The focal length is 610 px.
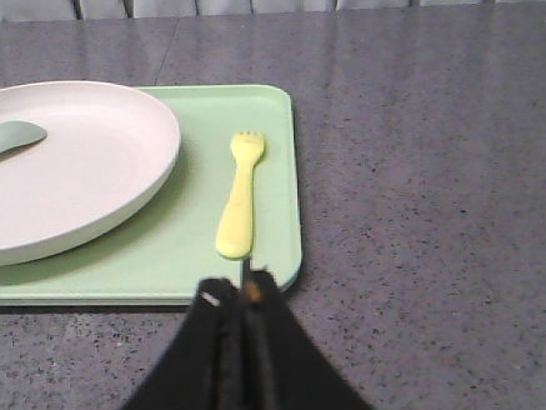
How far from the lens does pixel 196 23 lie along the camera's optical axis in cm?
71.7

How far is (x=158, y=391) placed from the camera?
0.254ft

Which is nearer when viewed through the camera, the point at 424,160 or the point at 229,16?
the point at 424,160

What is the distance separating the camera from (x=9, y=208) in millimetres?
412

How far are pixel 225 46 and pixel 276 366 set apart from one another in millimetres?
606

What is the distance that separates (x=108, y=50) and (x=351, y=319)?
451mm

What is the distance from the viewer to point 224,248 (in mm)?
374

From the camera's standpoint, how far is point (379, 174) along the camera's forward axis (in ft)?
1.465

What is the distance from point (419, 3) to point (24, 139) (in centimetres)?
50.2

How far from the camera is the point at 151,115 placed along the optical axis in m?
0.478

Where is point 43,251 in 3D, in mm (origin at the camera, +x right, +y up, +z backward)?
(-132, -27, -349)

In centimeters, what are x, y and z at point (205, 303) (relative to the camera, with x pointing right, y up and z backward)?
(-1.1, -1.6, -10.1)

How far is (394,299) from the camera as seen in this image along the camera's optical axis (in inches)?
13.67

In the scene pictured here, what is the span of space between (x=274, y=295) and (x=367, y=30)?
62.2 centimetres

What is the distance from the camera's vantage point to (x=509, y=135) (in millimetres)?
488

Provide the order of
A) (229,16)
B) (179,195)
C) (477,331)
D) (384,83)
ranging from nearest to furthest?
1. (477,331)
2. (179,195)
3. (384,83)
4. (229,16)

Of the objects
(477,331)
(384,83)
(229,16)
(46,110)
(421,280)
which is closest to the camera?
(477,331)

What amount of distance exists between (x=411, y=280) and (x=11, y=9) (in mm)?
622

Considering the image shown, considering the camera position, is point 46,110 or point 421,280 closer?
point 421,280

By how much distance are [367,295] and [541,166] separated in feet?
0.613

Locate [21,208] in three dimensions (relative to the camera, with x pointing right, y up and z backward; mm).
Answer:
(-172, -2, -412)

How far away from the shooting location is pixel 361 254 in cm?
37.8

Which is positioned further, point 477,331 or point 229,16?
point 229,16
